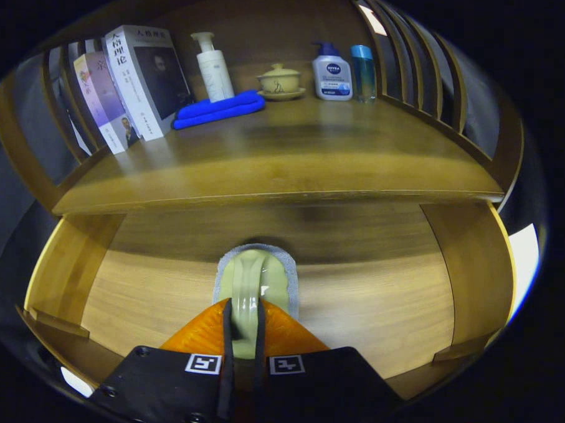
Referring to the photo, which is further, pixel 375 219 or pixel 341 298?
pixel 375 219

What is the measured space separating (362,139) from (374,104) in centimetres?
20.9

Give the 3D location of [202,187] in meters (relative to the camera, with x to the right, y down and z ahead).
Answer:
(-0.054, -0.019, 0.131)

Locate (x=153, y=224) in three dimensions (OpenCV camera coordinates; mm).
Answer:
(-199, 21, 271)

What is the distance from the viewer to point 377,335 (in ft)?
0.467

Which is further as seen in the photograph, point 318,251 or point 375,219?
point 375,219

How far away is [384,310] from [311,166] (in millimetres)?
168

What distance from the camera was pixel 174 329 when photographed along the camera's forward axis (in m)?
0.155

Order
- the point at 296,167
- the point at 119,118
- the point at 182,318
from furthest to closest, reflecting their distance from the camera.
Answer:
the point at 119,118 > the point at 182,318 > the point at 296,167

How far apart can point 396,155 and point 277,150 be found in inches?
3.98

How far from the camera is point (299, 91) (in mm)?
294

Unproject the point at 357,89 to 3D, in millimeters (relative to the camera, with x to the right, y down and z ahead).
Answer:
(146, -251, 288)

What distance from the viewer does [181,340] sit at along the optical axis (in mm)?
70

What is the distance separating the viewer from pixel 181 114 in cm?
23.8

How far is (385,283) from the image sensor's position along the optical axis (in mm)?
182

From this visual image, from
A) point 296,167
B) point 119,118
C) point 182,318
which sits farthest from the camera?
point 119,118

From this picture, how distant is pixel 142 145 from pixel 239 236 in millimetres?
208

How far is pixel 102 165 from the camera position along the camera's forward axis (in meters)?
0.208

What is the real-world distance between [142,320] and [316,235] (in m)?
0.238

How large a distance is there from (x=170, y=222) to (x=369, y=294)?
0.931 feet

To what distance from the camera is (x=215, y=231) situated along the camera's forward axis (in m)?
0.253

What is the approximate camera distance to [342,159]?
0.143m
